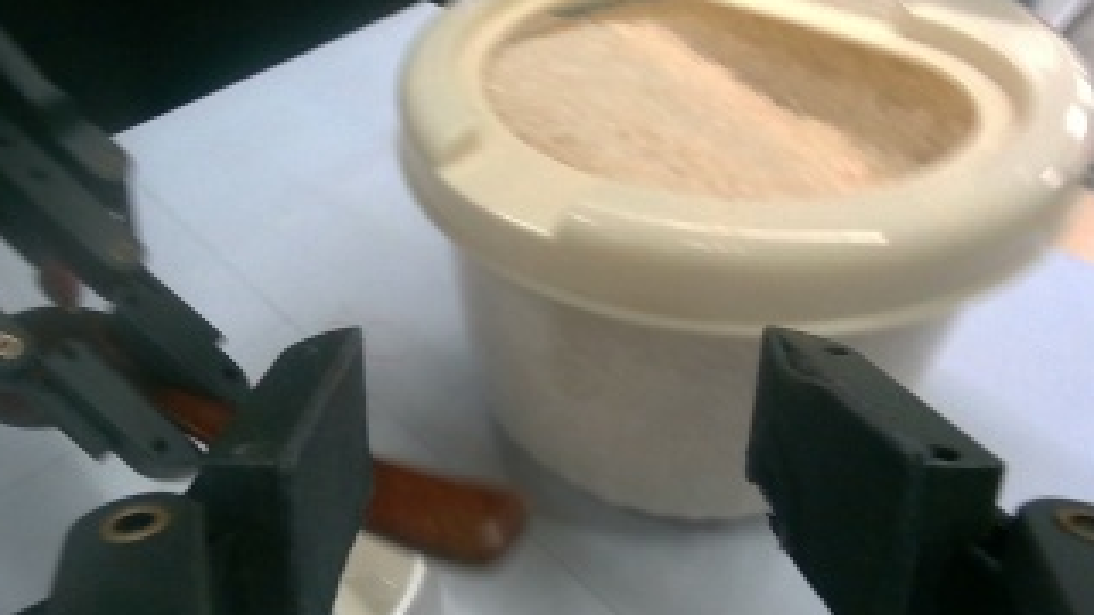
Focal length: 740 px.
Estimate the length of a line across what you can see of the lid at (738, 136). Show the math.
True size ≈ 17.7 cm
Opposite edges: (405, 136), (1088, 136)
Size in the image = 1088 - 405 = 683 px
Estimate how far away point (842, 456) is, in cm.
8.1
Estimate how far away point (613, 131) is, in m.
0.20
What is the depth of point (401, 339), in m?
0.36
